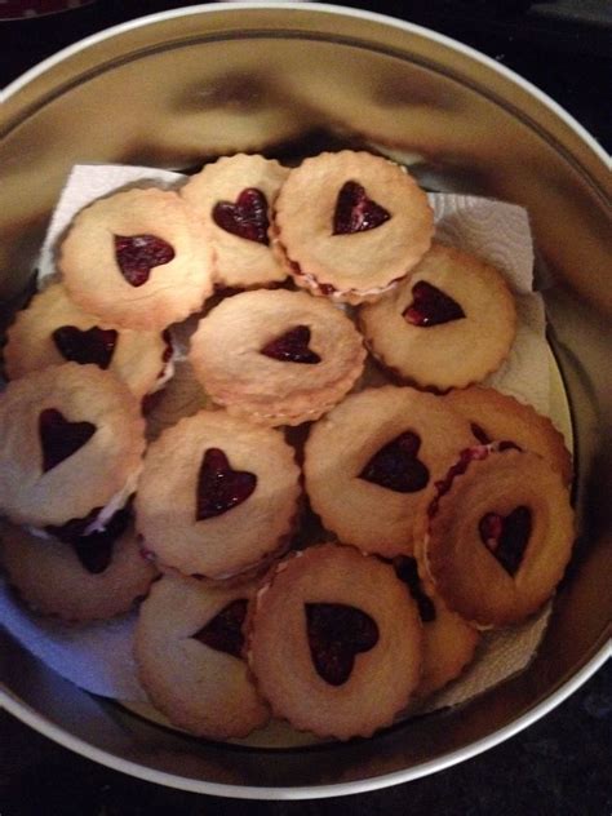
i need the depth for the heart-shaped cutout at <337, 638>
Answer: 18.7 inches
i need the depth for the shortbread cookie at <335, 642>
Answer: 18.7 inches
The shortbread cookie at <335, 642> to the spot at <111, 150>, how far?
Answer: 7.9 inches
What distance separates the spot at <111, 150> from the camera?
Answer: 20.9 inches
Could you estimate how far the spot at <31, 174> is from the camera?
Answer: 20.2 inches
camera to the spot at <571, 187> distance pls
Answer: 19.6 inches
